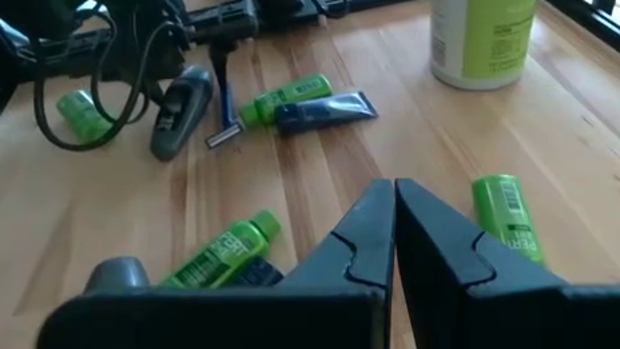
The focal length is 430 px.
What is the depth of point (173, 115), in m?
0.431
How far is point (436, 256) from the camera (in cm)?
6.9
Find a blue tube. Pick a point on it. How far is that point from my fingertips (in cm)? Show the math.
Where the fingertips would meet: pixel (399, 191), depth ≈ 10.9 cm
Blue tube: pixel (302, 117), depth ≈ 42.8 cm
Forward = object depth - fingertip depth = 42.8 - 10.9 = 31.9 cm
Right of the fingertips ≈ -6.5 cm
Down from the fingertips ≈ -2.0 cm
Total distance = sqrt(forward^2 + right^2 + down^2) = sqrt(31.9^2 + (-6.5)^2 + (-2.0)^2) = 32.6 cm
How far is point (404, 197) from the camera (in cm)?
9.1
